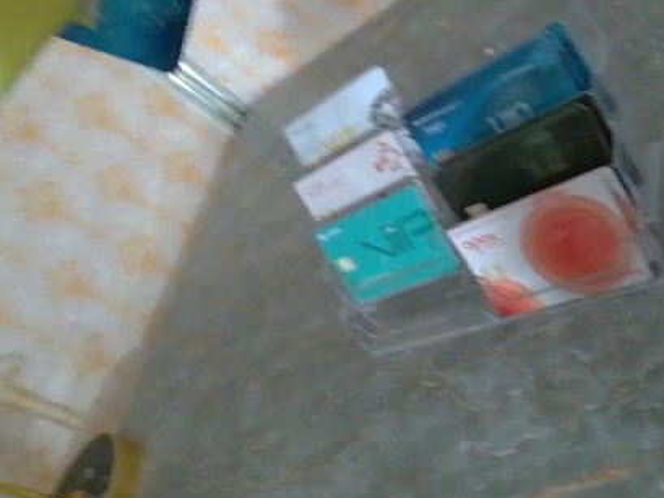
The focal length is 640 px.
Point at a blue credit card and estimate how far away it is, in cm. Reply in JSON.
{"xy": [543, 72], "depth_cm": 28.4}
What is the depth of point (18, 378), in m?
0.70
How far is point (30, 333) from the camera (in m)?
0.72
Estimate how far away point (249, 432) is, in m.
0.48
